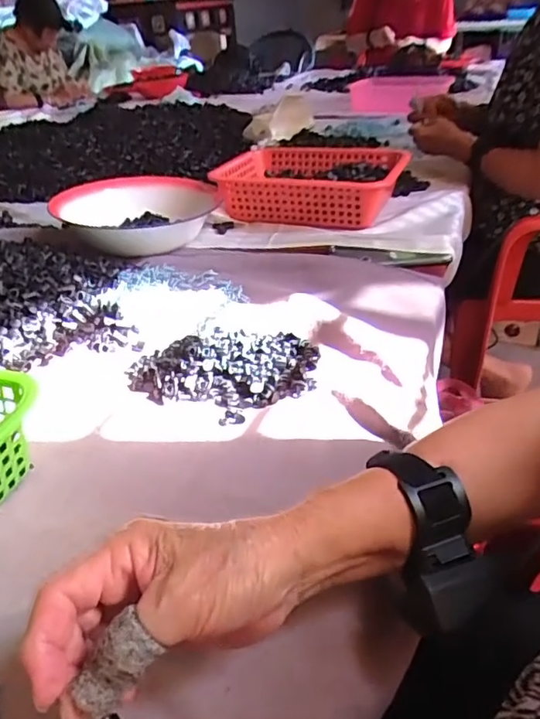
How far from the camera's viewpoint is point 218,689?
0.967ft

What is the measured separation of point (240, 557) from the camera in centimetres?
25.6

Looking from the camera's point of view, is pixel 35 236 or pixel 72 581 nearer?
pixel 72 581

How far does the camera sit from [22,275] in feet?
2.281

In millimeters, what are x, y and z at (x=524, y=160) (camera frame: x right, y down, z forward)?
(474, -371, 1026)

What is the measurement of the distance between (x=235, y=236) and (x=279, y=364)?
1.440 feet

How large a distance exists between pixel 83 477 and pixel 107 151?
1009mm

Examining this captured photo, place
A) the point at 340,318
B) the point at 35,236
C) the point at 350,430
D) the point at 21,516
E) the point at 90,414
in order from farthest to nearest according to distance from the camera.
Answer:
1. the point at 35,236
2. the point at 340,318
3. the point at 90,414
4. the point at 350,430
5. the point at 21,516

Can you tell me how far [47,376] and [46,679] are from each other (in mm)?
407

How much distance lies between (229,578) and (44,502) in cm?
24.2

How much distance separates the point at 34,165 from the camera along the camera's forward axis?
126.9 centimetres

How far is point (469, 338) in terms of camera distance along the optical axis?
1.184 m

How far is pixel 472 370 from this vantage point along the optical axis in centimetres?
123.1

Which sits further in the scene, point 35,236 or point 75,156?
point 75,156

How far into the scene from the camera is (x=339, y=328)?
586 millimetres

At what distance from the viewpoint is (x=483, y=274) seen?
1065mm

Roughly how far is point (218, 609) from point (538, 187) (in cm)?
104.5

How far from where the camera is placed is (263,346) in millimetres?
586

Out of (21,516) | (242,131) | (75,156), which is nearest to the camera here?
(21,516)

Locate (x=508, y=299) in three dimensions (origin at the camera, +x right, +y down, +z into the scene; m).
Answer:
(0.488, -0.123, 1.126)

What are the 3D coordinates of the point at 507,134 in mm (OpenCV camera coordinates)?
(469, -446, 1088)

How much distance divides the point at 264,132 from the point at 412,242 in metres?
0.761

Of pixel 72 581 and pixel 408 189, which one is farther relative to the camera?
pixel 408 189
